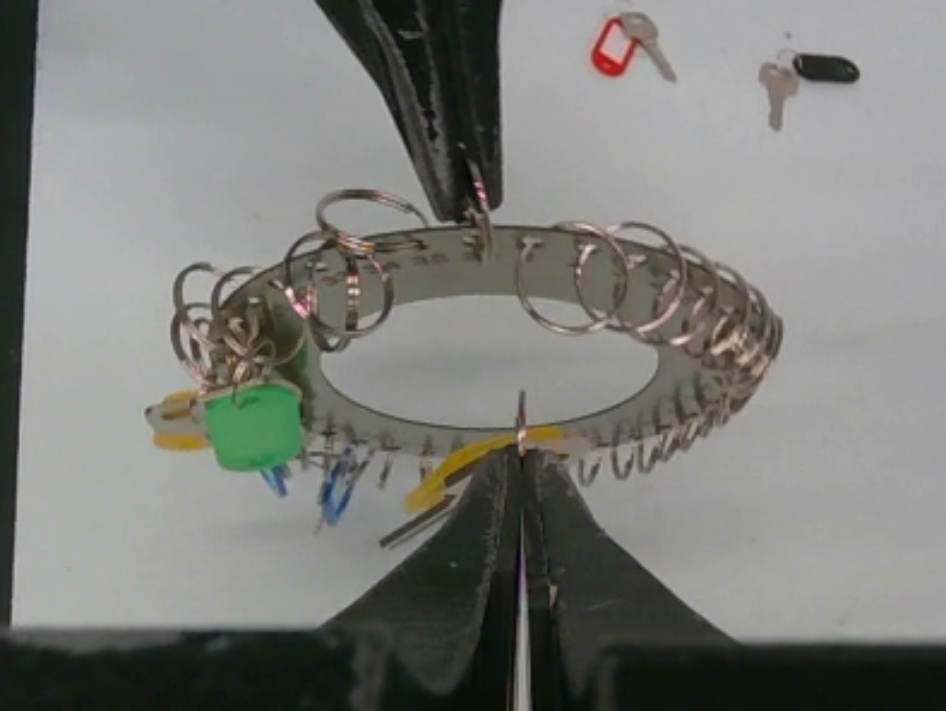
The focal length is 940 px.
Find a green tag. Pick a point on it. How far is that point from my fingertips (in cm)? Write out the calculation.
Where the fingertips would meet: pixel (522, 471), depth ≈ 14.9 cm
Green tag: pixel (255, 423), depth ≈ 19.4 cm
Forward = object depth − fingertip depth = 19.4 − 14.9 = 4.5 cm
Right of the fingertips ≈ -5.5 cm
Down from the fingertips ≈ -0.5 cm
Distance = √(forward² + right² + down²) = √(4.5² + (-5.5)² + (-0.5)²) = 7.1 cm
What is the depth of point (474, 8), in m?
0.15
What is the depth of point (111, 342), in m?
0.39
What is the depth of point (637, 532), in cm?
41.6
